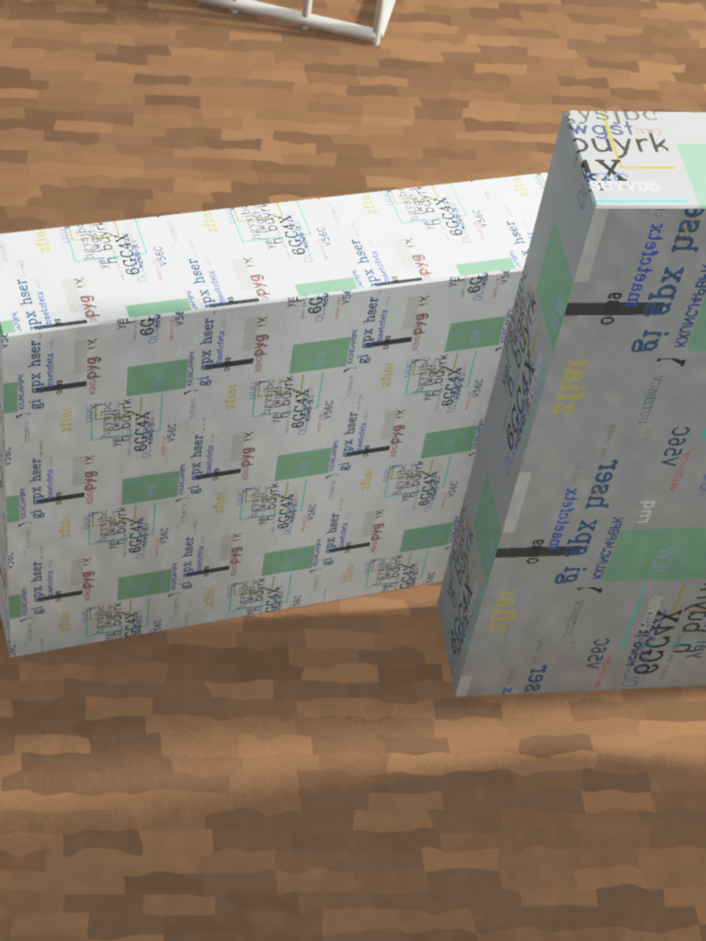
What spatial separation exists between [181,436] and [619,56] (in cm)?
55.2

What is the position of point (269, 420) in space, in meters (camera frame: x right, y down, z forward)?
(-0.034, -0.020, 0.766)

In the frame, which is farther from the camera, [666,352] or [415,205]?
[415,205]

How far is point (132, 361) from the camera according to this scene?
0.716 meters

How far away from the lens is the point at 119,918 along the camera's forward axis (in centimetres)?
76.1

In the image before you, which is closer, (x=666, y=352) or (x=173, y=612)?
(x=666, y=352)

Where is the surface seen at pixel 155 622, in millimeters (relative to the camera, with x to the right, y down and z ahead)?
(-89, 69, 850)

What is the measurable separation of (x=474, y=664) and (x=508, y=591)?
5.4 centimetres

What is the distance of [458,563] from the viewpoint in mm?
840

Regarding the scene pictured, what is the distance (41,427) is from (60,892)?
0.192m

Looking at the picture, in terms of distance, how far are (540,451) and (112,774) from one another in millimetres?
236

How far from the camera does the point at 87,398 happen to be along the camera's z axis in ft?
2.374

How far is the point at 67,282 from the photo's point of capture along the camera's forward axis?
707mm

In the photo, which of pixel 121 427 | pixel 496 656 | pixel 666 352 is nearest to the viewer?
pixel 666 352

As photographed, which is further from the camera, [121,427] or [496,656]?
[496,656]

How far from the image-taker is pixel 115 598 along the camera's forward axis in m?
0.827

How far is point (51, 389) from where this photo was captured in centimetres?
71.4

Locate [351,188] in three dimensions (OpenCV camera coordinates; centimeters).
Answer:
(-0.1, -16.1, 107.4)

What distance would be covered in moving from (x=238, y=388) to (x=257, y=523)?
90 millimetres

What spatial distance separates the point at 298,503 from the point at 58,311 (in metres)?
0.163

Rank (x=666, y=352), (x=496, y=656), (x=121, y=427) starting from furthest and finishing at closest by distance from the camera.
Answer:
(x=496, y=656) → (x=121, y=427) → (x=666, y=352)

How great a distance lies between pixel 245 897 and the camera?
2.540 feet

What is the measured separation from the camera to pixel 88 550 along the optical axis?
31.32 inches
